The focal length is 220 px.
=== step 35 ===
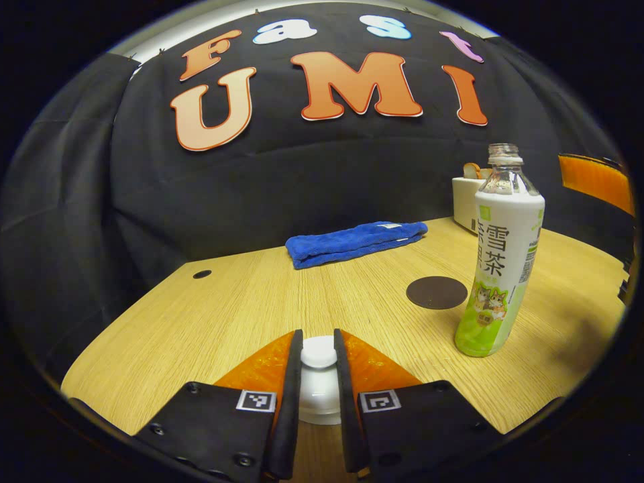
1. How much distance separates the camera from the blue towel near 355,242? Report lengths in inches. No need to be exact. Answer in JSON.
{"estimate_in": 21}
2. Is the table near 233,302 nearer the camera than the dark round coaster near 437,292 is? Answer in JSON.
{"estimate": false}
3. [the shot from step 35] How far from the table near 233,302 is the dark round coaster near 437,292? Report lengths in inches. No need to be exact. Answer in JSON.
{"estimate_in": 14}
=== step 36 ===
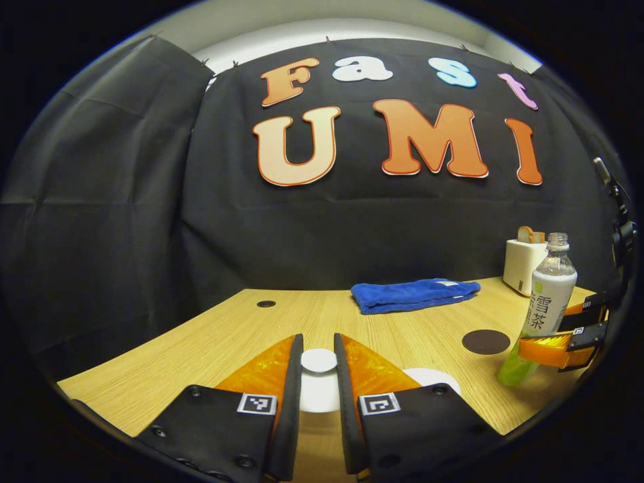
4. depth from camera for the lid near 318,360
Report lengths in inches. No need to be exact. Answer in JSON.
{"estimate_in": 4}
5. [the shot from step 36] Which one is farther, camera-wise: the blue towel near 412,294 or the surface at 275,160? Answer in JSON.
{"estimate": "surface at 275,160"}
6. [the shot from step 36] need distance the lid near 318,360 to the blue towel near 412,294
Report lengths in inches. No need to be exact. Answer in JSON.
{"estimate_in": 19}
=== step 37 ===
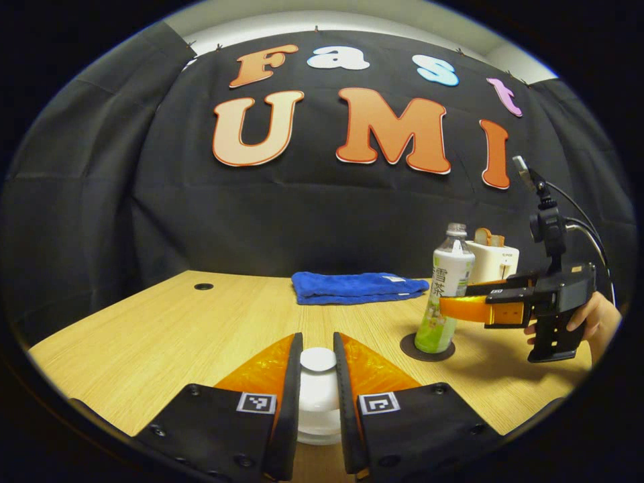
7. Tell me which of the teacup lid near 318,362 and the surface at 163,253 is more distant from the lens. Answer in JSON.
{"estimate": "surface at 163,253"}
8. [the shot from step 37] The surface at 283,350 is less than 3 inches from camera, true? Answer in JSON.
{"estimate": false}
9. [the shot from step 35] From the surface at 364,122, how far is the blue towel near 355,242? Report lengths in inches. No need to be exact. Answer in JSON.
{"estimate_in": 15}
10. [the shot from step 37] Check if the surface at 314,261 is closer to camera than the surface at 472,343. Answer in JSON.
{"estimate": false}
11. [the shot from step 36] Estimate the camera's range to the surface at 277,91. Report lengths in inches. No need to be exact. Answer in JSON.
{"estimate_in": 25}
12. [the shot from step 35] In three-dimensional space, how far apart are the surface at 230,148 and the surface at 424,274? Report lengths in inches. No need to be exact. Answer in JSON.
{"estimate_in": 25}
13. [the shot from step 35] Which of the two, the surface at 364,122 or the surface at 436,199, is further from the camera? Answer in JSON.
{"estimate": "surface at 436,199"}
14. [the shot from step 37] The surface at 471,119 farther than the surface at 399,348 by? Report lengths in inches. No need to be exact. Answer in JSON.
{"estimate_in": 9}
